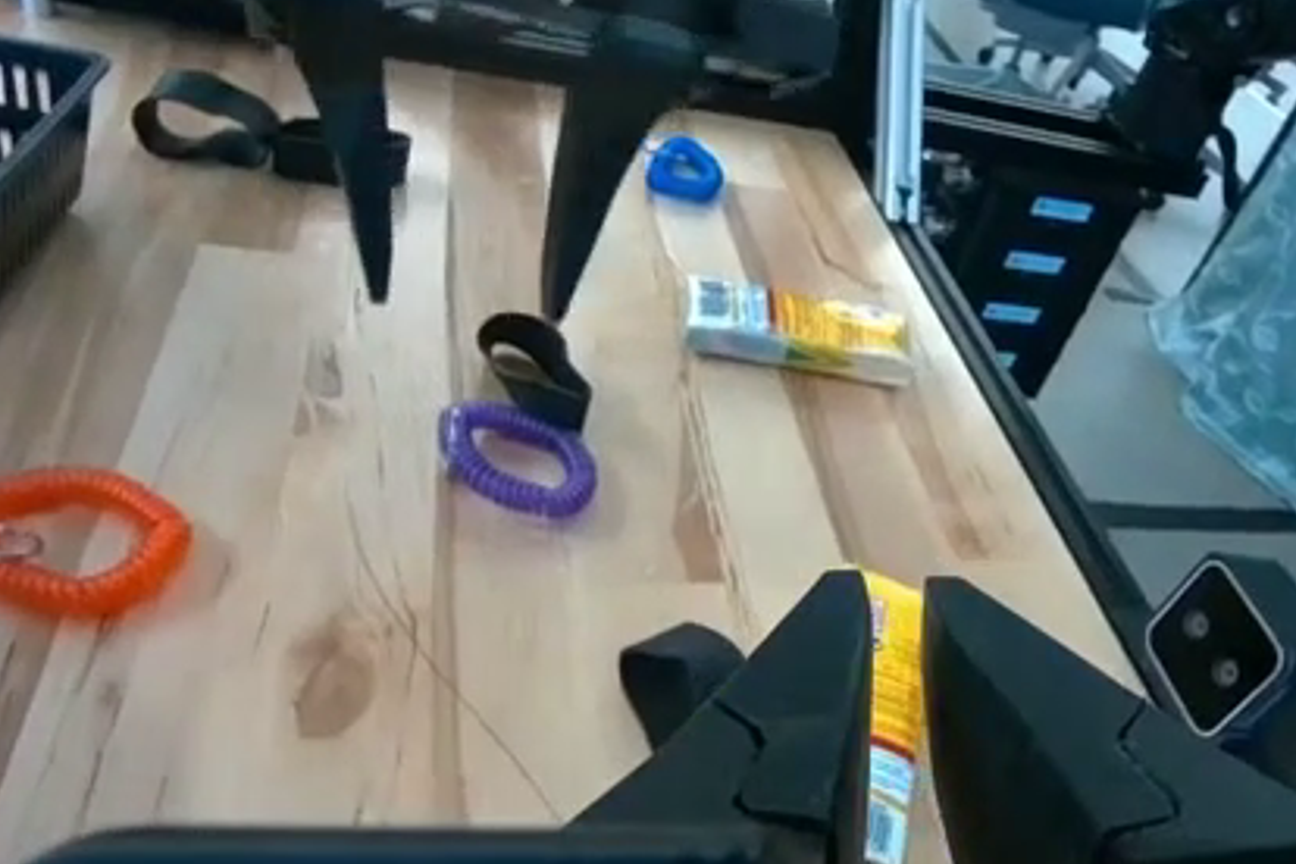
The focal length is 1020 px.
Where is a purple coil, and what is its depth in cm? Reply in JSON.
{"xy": [521, 496], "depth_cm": 32.3}
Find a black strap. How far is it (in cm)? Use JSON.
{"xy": [561, 392], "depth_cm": 35.1}
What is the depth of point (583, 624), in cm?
29.6
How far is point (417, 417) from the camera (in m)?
0.34
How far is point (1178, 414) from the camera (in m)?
2.22
